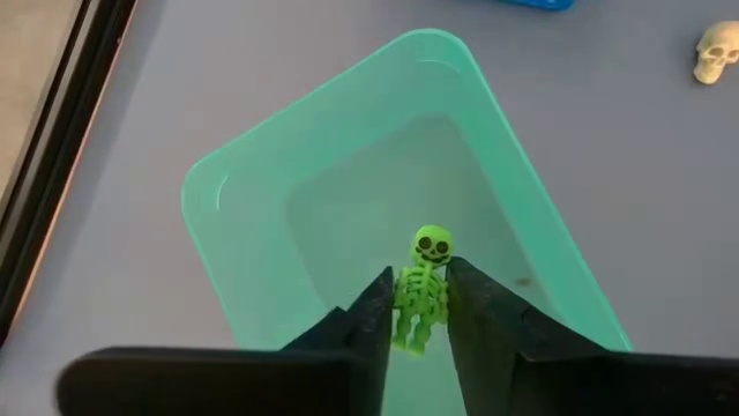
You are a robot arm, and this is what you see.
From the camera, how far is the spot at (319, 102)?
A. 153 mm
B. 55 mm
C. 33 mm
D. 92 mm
A. 153 mm
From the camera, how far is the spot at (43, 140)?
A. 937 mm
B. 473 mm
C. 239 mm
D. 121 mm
C. 239 mm
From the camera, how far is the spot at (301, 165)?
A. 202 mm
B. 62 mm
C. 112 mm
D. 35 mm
A. 202 mm
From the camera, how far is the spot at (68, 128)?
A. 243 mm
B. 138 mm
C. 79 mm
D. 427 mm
A. 243 mm
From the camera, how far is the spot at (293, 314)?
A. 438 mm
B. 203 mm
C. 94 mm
B. 203 mm
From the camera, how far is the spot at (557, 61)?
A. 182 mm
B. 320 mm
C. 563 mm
A. 182 mm
